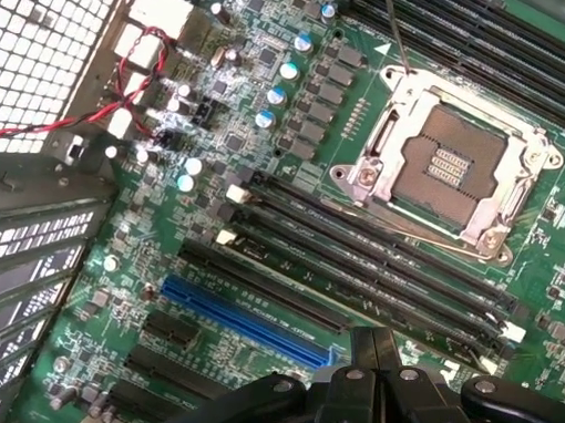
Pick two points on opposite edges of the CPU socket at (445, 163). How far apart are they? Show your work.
Actual size: about 8.4 cm
Endpoints: (375, 127), (523, 203)
Size in the image = sqrt((523 - 375)^2 + (203 - 127)^2) = 166 px
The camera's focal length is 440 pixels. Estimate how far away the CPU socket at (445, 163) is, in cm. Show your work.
Depth = focal length * actual size / size in the image = 440 * 8.4 / 166 = 22.3 cm
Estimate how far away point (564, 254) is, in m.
0.225
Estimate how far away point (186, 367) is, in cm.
22.4
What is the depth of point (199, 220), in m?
0.223
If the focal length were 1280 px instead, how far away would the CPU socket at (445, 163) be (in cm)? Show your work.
Depth = focal length * actual size / size in the image = 1280 * 8.4 / 166 = 64.8 cm
